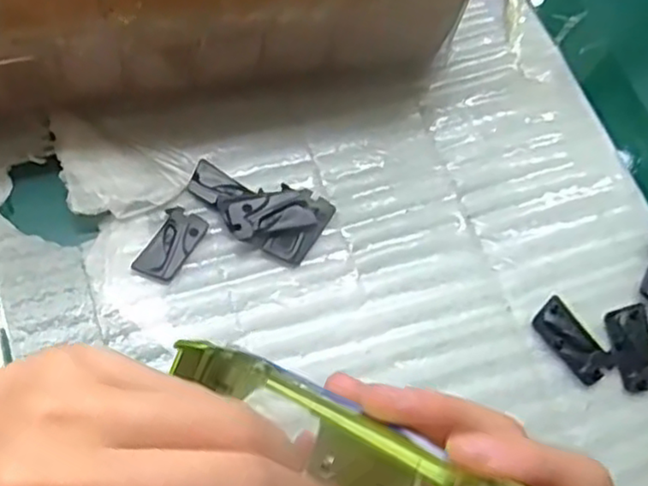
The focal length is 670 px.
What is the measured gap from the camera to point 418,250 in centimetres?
29.4

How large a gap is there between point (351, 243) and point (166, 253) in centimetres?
7.8

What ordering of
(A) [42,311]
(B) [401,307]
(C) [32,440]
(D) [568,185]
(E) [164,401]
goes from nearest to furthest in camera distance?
(C) [32,440]
(E) [164,401]
(A) [42,311]
(B) [401,307]
(D) [568,185]

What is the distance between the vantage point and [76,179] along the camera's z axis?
0.867 feet

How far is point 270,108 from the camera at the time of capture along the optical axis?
1.008 feet

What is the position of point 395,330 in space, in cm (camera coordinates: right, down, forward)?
(2.7, 3.6, 27.7)

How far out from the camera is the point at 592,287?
302 mm

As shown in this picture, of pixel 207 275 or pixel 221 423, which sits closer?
pixel 221 423

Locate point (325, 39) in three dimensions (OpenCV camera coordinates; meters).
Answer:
(-0.001, -0.084, 0.288)

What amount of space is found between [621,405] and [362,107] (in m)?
0.161

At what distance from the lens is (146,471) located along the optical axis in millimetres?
125

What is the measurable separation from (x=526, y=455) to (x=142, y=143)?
0.651ft

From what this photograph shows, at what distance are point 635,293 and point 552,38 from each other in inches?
5.11

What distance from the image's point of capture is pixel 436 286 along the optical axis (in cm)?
29.0

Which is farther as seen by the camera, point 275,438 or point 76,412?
point 275,438

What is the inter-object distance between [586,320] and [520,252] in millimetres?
36

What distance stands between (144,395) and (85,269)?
132mm

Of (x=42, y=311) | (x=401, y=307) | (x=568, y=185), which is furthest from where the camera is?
(x=568, y=185)

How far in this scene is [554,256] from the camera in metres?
0.305

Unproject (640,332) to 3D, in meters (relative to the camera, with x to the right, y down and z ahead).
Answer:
(0.122, 0.037, 0.297)

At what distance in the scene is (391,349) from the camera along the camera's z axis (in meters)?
0.272

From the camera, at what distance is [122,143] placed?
0.283 meters
